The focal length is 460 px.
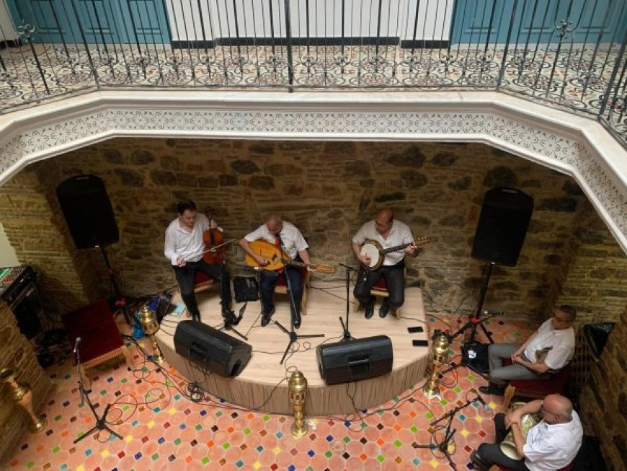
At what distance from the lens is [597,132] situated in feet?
9.98

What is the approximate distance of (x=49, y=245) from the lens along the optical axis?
5.43m

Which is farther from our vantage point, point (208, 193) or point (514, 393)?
point (208, 193)

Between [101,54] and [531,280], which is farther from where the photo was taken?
[531,280]

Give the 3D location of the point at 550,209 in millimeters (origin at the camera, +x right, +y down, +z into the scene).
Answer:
(2536, -278, 4941)

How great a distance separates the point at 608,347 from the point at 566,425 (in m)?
1.13

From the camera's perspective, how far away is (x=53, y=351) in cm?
557

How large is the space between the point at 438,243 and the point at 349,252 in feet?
3.54

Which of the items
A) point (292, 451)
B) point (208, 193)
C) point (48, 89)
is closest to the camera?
point (48, 89)

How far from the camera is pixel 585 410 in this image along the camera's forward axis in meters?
4.60

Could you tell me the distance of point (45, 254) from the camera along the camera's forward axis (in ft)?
18.1

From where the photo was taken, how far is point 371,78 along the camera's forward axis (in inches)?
150

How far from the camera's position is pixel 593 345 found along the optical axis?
15.1ft

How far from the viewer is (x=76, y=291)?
19.1 ft

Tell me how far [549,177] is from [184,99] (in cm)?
366

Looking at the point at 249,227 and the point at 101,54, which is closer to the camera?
the point at 101,54

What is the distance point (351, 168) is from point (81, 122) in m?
2.66

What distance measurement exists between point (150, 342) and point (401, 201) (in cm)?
340

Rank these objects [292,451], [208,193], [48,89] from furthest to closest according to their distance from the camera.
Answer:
[208,193]
[292,451]
[48,89]

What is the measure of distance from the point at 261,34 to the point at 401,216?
8.07ft

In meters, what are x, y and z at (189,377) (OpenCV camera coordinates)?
(-1.38, 1.59, 5.16)

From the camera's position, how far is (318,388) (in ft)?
15.0

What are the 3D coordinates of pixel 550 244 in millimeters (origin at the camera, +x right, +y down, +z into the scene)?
(2667, 105, 5180)
